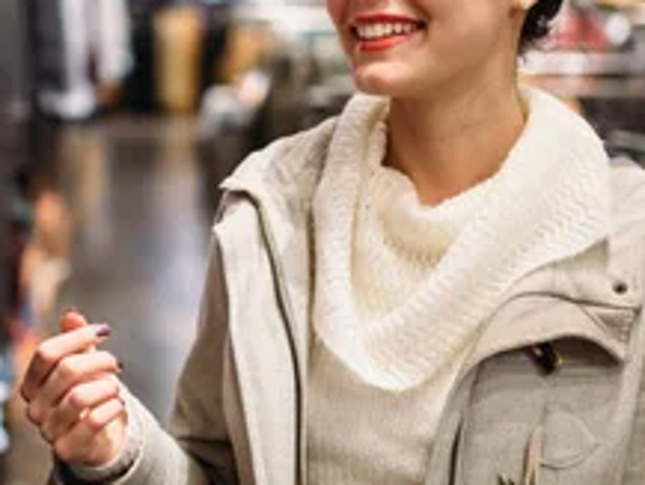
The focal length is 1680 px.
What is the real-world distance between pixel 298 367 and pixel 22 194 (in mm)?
4563

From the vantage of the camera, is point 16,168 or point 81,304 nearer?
point 16,168

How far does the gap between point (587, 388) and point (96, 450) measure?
0.46m

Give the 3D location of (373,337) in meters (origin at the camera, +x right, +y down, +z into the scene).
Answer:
(0.05, 0.09, 1.63)

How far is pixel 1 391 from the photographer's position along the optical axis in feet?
15.2

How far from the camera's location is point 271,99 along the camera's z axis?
716 cm

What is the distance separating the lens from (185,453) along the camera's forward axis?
173 centimetres

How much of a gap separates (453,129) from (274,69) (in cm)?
569

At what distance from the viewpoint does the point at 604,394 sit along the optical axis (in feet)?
5.27

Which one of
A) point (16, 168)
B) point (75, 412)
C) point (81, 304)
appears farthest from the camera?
point (81, 304)

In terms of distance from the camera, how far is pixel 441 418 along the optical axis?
1579 mm

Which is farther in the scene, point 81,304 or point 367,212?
point 81,304

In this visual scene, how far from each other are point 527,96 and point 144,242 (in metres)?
7.91

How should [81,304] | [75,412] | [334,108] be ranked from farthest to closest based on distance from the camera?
1. [81,304]
2. [334,108]
3. [75,412]

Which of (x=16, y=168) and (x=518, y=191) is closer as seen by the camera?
(x=518, y=191)

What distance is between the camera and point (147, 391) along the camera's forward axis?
6.10m

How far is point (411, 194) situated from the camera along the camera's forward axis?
5.63 ft

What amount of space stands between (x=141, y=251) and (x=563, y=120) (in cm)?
765

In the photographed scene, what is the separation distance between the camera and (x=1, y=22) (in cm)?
503

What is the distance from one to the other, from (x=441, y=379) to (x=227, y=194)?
0.29 metres

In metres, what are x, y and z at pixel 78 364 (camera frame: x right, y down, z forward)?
(-0.22, 0.11, 1.53)

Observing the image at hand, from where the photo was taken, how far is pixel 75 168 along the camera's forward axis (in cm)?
1327

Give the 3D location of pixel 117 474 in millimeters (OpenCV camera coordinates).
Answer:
(-193, 218, 1588)
